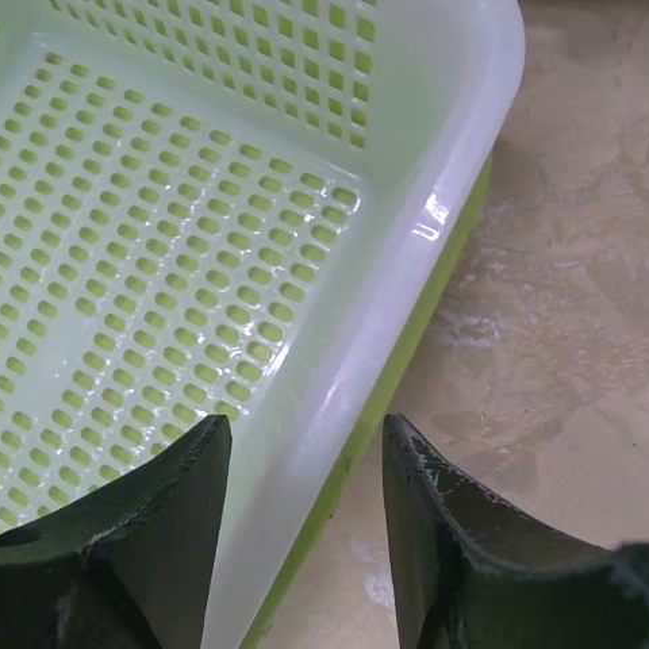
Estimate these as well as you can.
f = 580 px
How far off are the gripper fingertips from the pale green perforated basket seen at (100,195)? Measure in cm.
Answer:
18.4 cm
